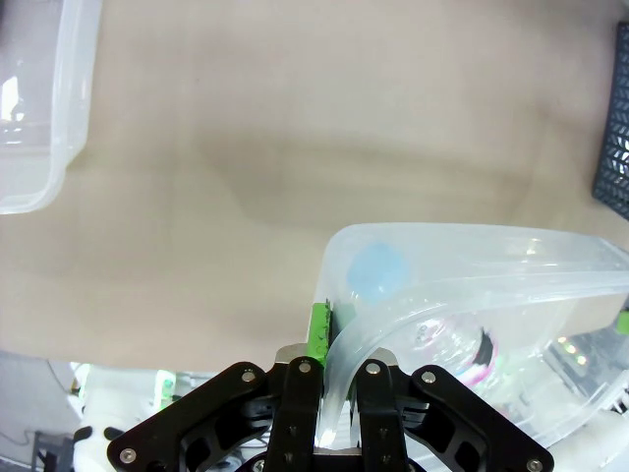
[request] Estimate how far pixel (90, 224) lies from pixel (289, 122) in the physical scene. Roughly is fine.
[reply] about 22 cm
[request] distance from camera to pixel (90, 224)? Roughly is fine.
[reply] about 31 cm
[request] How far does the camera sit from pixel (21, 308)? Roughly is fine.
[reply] about 33 cm
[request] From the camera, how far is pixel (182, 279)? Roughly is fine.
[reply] about 35 cm
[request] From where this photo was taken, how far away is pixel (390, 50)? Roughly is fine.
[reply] about 29 cm
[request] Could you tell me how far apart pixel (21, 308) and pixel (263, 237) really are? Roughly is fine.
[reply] about 33 cm
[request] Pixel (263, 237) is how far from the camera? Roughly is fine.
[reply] about 35 cm
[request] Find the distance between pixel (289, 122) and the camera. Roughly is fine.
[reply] about 30 cm
